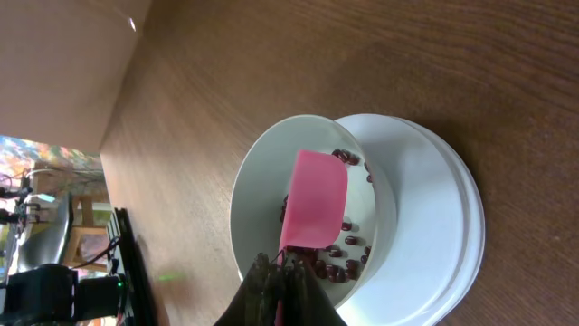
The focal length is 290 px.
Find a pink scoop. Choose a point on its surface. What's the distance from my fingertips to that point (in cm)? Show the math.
Where the fingertips would meet: pixel (286, 270), depth ≈ 9.5 cm
Pink scoop: pixel (318, 188), depth ≈ 15.0 cm
Ahead = object depth − fingertip depth = 15.0 − 9.5 = 5.5 cm
Right of the fingertips ≈ 1.6 cm
Down from the fingertips ≈ -2.1 cm
Total distance = √(ahead² + right² + down²) = √(5.5² + 1.6² + (-2.1)²) = 6.1 cm
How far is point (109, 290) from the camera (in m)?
0.472
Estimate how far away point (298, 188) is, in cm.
15.0
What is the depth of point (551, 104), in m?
0.166
